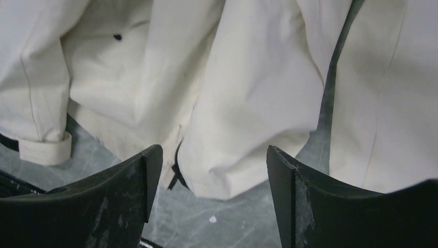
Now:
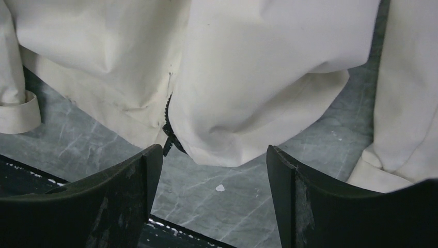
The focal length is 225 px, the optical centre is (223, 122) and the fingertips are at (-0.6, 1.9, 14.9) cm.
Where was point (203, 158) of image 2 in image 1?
[201, 191]
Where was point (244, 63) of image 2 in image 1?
[234, 126]
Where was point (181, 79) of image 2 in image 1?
[191, 133]
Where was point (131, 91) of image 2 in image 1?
[149, 137]
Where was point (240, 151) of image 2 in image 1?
[230, 187]
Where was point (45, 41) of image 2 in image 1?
[91, 98]
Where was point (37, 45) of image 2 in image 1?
[84, 100]
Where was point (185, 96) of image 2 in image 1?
[191, 143]
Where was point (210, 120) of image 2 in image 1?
[209, 161]
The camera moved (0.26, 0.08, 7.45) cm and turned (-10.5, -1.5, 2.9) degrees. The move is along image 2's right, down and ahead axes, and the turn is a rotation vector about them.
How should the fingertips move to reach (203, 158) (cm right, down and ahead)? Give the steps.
In image 1: (201, 191)
Lens distortion: small
Without the rotation = (201, 191) rotated by (10.5, 1.5, -2.9) degrees = (210, 149)
Disparity in y = 149 - 158 = -9 px, too small to triangulate
Estimated depth ~ 19.6 cm
Right of the camera = (x - centre x) * depth / focal length = (203 - 223) * 19.6 / 225 = -1.7 cm
Down from the camera = (y - centre y) * depth / focal length = (158 - 122) * 19.6 / 225 = 3.1 cm
Offset = (right, down, depth) - fingertips = (-1.7, 3.1, 19.6) - (-0.6, 1.9, 14.9) = (-1.1, 1.2, 4.7) cm
Would the fingertips close on that exact spot? no
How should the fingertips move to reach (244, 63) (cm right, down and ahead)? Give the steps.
In image 1: (234, 126)
Lens distortion: small
Without the rotation = (234, 126) rotated by (10.5, 1.5, -2.9) degrees = (239, 84)
Disparity in y = 84 - 63 = 21 px
Pixels from centre = 84 - 122 = -38 px
Depth = (focal length * move down - pixels from centre * move ahead) / disparity = (225 * 0.08 - (-38) * 7.45) / 21 = (18 - (-283.1)) / 21 = 301.1 / 21 = 14.3 cm
Right of the camera = (x - centre x) * depth / focal length = (244 - 223) * 14.3 / 225 = 1.3 cm
Down from the camera = (y - centre y) * depth / focal length = (63 - 122) * 14.3 / 225 = -3.7 cm
Offset = (right, down, depth) - fingertips = (1.3, -3.7, 14.3) - (-0.6, 1.9, 14.9) = (1.9, -5.6, -0.6) cm
Would the fingertips close on that exact spot? no
